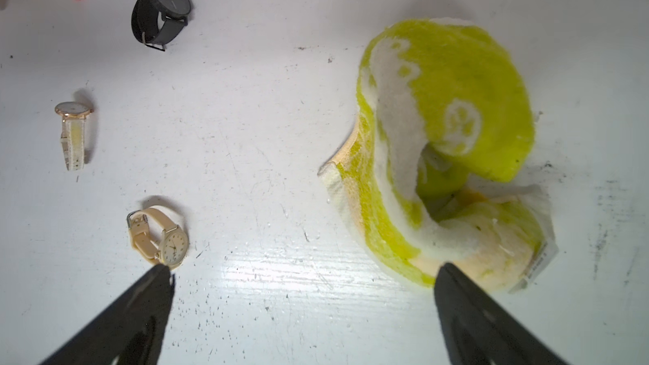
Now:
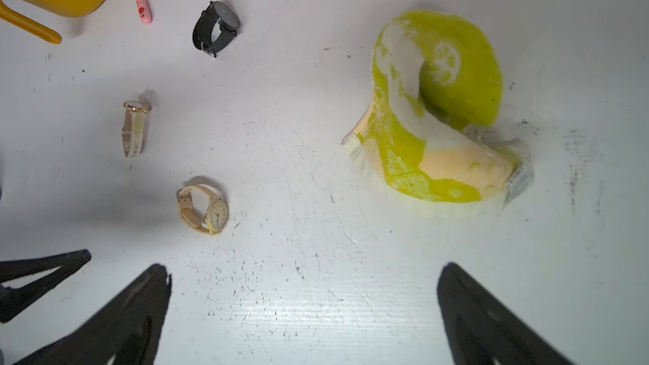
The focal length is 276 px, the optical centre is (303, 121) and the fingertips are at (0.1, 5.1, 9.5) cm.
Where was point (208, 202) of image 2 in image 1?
[162, 235]
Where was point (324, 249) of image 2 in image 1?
[296, 291]
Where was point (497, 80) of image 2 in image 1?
[527, 136]
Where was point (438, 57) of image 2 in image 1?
[450, 130]
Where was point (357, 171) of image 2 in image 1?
[335, 209]
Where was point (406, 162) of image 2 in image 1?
[393, 250]
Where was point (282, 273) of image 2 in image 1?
[249, 311]
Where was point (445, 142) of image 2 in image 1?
[449, 254]
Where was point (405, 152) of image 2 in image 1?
[393, 242]
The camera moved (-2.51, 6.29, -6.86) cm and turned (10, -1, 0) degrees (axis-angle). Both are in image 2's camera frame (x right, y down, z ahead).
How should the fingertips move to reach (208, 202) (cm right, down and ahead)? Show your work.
In image 1: (162, 235)
Lens distortion: small
Corrected for the turn = (162, 235) rotated by (-10, 1, 0) degrees = (155, 295)
Parallax in y = 295 - 202 = 93 px
Pixels from centre = 295 - 121 = 174 px
Depth = (focal length * move down - pixels from centre * move ahead) / parallax = (276 * 6.29 - 174 * (-6.86)) / 93 = (1736.04 - (-1193.64)) / 93 = 2929.68 / 93 = 31.5 cm
Right of the camera ~ -10.8 cm
Down from the camera ~ 8.7 cm
Offset = (right, down, depth) - fingertips = (-10.8, 8.7, 31.5) - (0.1, 5.1, 9.5) = (-10.9, 3.6, 22.0) cm
Would closing now pinch that exact spot? no
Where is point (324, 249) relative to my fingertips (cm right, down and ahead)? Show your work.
In image 1: (296, 291)
Lens distortion: small
Corrected for the turn = (296, 291) rotated by (-10, 1, 0) degrees = (300, 366)
Parallax in y = 366 - 249 = 117 px
Pixels from centre = 366 - 121 = 245 px
Depth = (focal length * move down - pixels from centre * move ahead) / parallax = (276 * 6.29 - 245 * (-6.86)) / 117 = (1736.04 - (-1680.7)) / 117 = 3416.74 / 117 = 29.2 cm
Right of the camera ~ 2.2 cm
Down from the camera ~ 12.7 cm
Offset = (right, down, depth) - fingertips = (2.2, 12.7, 29.2) - (0.1, 5.1, 9.5) = (2.1, 7.6, 19.7) cm
Would closing now pinch that exact spot? no
